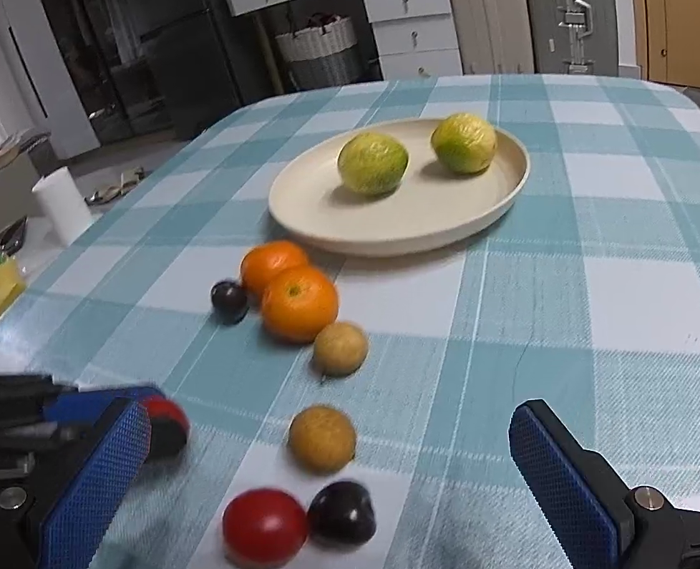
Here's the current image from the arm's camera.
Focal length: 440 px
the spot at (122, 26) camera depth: 80 inches
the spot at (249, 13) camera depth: 73 inches
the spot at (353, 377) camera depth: 8 inches
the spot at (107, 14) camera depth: 78 inches
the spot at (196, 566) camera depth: 6 inches
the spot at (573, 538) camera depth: 3 inches
